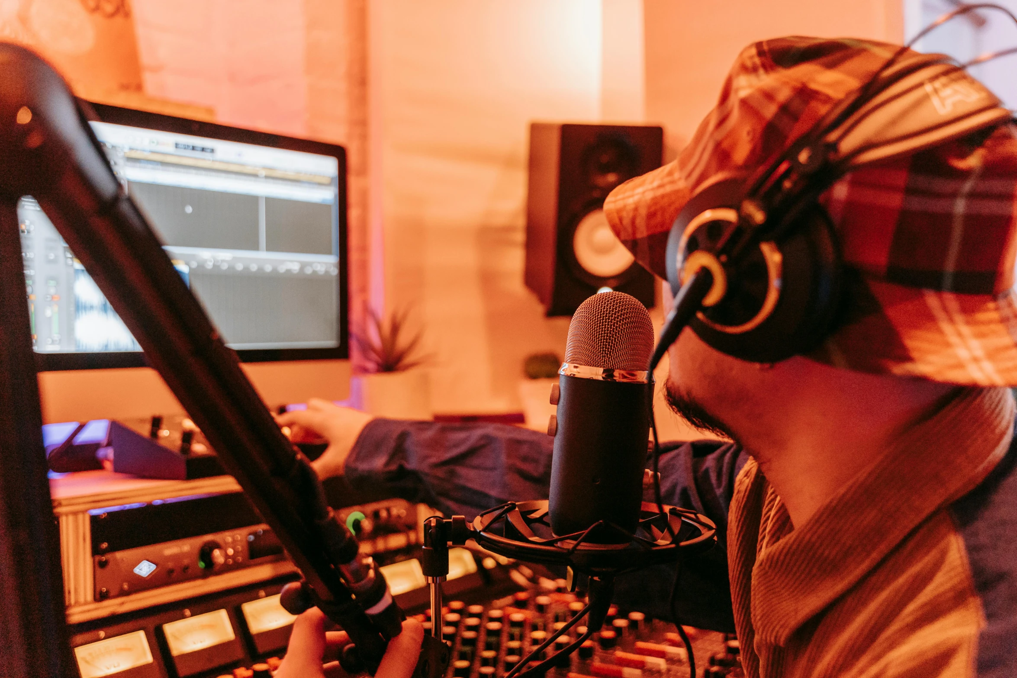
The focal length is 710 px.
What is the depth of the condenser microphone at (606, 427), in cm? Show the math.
Opposite edges: (601, 292), (588, 528)
Real size across the view ≈ 18.9 cm
Size in the image = √((601 − 588)² + (528 − 292)²) = 236 px
Distance from the camera = focal length × real size ÷ size in the image = 710 × 18.9 ÷ 236 = 56.9 cm
